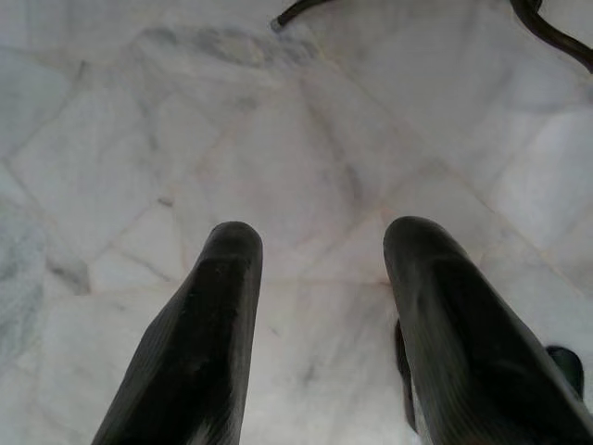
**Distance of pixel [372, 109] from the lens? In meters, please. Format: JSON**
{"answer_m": 0.712}

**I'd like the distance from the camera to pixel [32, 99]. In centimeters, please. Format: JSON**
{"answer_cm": 84.3}

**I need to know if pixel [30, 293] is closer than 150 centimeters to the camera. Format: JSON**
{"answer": true}

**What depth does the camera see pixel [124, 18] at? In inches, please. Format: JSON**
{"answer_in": 33.2}

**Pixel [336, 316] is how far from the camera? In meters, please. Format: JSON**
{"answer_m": 0.643}

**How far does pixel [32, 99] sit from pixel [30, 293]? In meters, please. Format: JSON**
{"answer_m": 0.433}

